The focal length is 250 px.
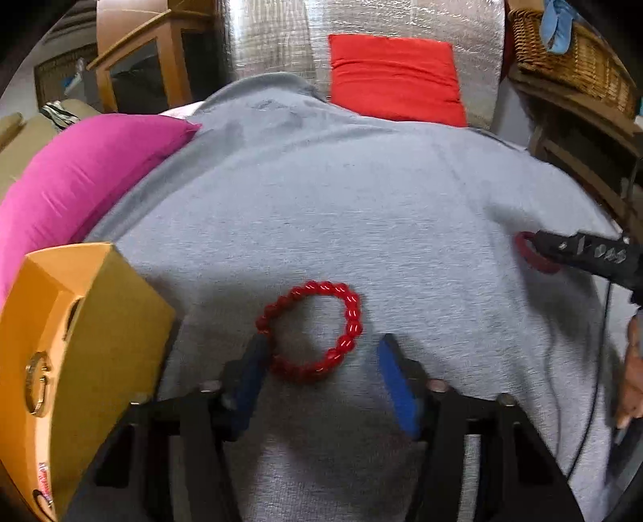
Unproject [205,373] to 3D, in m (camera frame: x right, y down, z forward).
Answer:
(-0.062, 0.052, 0.116)

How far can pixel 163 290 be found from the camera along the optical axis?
0.153m

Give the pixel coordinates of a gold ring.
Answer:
(36, 384)

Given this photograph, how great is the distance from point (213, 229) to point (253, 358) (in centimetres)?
14.0

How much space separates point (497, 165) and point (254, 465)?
43.9 cm

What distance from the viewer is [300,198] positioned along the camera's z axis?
21.3cm

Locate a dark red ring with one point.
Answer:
[535, 257]

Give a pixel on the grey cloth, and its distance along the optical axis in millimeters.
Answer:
(362, 209), 195 millimeters

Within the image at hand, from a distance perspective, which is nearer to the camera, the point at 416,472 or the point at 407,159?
the point at 416,472

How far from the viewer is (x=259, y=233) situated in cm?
18.5

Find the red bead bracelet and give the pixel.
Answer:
[312, 331]

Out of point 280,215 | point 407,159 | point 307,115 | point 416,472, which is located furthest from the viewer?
point 307,115

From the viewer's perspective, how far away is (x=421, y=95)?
1.624 feet

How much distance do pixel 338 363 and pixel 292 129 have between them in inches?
14.47

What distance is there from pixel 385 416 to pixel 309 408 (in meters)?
0.035

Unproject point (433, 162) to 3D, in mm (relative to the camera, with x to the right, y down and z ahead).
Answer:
(140, -143, 264)

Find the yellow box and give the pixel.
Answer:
[101, 341]

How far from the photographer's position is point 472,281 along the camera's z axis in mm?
139

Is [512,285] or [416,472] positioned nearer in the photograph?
[416,472]

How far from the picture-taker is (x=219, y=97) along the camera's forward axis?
370 millimetres

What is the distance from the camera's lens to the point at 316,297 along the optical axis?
14.5 cm

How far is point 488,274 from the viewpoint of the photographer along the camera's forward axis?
14.1cm
